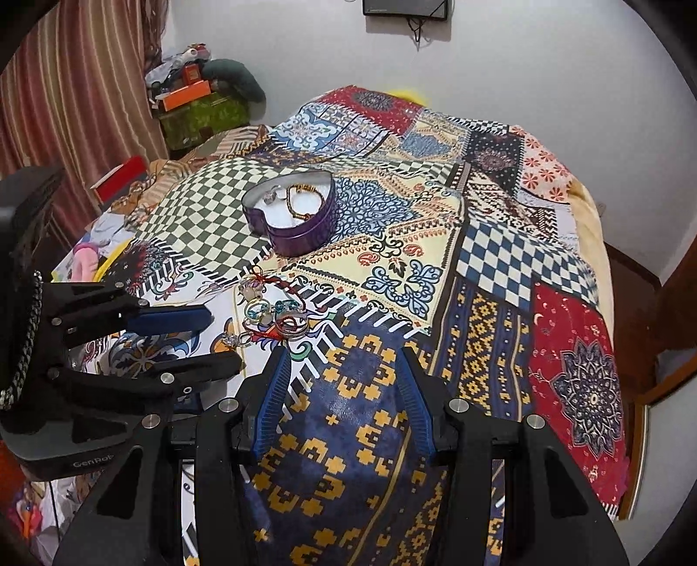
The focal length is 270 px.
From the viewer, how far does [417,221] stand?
0.758 feet

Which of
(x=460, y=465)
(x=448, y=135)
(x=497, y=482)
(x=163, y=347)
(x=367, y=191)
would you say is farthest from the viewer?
(x=448, y=135)

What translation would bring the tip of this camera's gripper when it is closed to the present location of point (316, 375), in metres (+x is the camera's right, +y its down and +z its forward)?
(-0.014, 0.013, 0.016)

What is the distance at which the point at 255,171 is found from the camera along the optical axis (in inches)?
13.16

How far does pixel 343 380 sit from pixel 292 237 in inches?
5.41

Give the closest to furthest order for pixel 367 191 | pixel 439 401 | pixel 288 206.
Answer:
pixel 439 401 → pixel 288 206 → pixel 367 191

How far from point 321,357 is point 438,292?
0.103 m

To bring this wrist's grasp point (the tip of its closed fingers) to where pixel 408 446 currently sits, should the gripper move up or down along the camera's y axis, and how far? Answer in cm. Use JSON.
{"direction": "down", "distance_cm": 4.4}

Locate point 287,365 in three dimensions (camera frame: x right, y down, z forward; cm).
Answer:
(-2.2, 3.3, 11.0)

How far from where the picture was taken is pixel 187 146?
133.9cm

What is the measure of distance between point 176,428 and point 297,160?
0.429 metres

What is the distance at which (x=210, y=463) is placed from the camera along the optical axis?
49 millimetres

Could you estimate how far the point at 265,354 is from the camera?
154 millimetres

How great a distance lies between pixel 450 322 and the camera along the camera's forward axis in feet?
0.600

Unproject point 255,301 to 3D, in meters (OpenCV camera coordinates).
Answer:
(-0.059, 0.010, 0.184)

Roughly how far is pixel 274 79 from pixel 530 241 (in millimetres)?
1712

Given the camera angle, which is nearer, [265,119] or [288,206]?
[288,206]

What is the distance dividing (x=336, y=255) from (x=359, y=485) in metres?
0.159

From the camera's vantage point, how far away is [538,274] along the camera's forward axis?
0.738 ft

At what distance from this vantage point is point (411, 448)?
4.54 inches

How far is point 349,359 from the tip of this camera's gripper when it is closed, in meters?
0.025

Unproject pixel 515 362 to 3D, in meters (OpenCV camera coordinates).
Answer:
(0.139, 0.059, 0.173)

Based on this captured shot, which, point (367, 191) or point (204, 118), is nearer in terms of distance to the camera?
point (367, 191)

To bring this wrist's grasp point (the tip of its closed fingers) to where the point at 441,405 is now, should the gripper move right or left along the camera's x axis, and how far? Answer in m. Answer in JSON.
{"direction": "right", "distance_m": 0.032}

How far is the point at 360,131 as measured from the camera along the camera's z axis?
0.521m

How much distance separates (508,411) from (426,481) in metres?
0.074

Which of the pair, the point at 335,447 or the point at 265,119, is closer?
the point at 335,447
